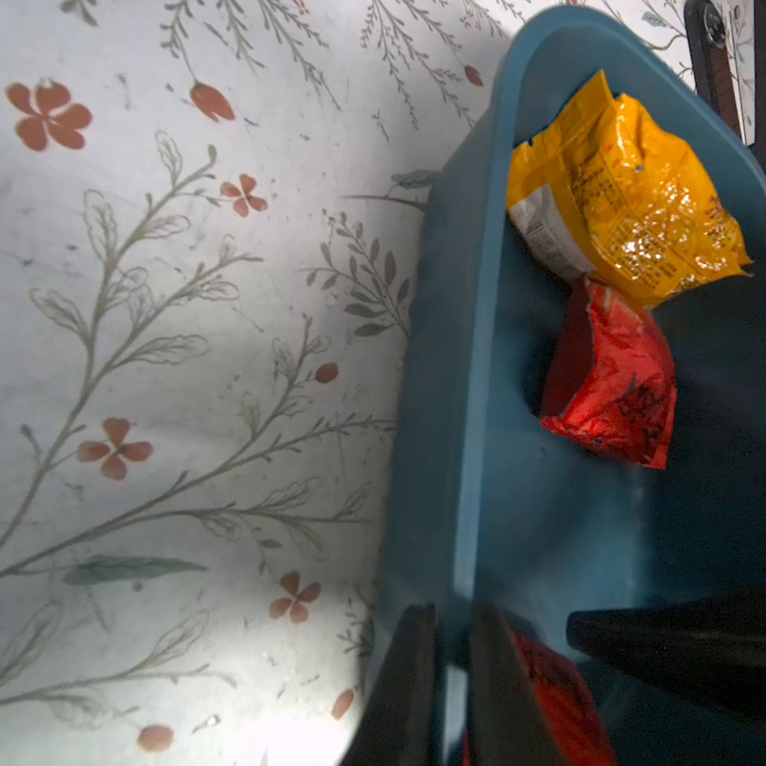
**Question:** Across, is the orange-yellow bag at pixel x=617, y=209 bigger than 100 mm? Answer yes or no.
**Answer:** no

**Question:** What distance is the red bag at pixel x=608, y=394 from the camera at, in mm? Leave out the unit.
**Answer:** 161

